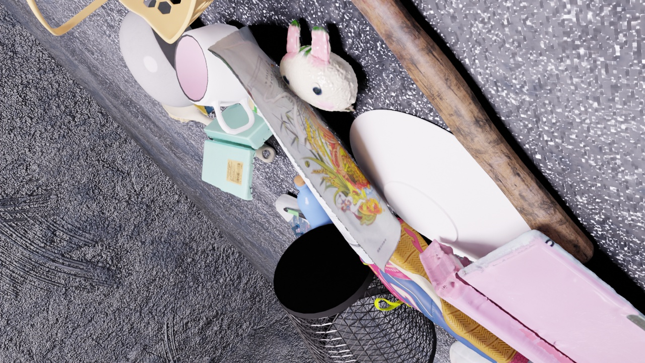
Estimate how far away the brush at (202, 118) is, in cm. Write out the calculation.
Edge pixels: (161, 104), (274, 158)
Actual span parallel to the image plane ≈ 22.3 cm
Span in the image = sqrt((274 - 161)^2 + (158 - 104)^2) = 125 px
Focal length ≈ 460 px
Distance = focal length * actual span / span in the image = 460 * 22.3 / 125 = 82.1 cm
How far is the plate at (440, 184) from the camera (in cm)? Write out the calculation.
Edge pixels: (369, 110), (492, 251)
Actual span parallel to the image plane ≈ 19.4 cm
Span in the image = sqrt((492 - 369)^2 + (251 - 110)^2) = 187 px
Distance = focal length * actual span / span in the image = 460 * 19.4 / 187 = 47.7 cm
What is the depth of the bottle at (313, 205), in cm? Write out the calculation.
Edge pixels: (294, 178), (325, 224)
Actual span parallel to the image plane ≈ 9.2 cm
Span in the image = sqrt((325 - 294)^2 + (224 - 178)^2) = 55 px
Distance = focal length * actual span / span in the image = 460 * 9.2 / 55 = 76.9 cm
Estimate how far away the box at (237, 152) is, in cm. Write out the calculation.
Edge pixels: (240, 105), (215, 186)
Actual span parallel to the image plane ≈ 12.2 cm
Span in the image = sqrt((240 - 215)^2 + (186 - 105)^2) = 85 px
Distance = focal length * actual span / span in the image = 460 * 12.2 / 85 = 66.0 cm
